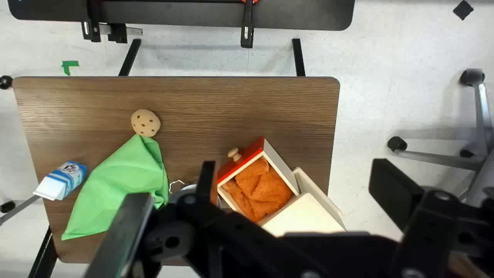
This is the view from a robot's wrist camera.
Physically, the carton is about 94 mm in length.
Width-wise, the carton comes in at 50 mm.
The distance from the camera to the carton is 520 mm.
